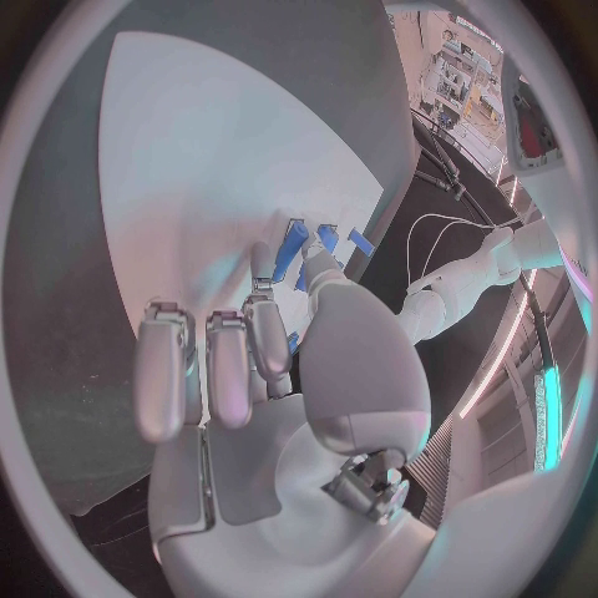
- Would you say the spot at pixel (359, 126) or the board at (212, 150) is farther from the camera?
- the spot at pixel (359, 126)
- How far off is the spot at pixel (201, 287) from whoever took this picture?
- about 10.8 cm
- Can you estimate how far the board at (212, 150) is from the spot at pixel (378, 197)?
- about 32.1 cm
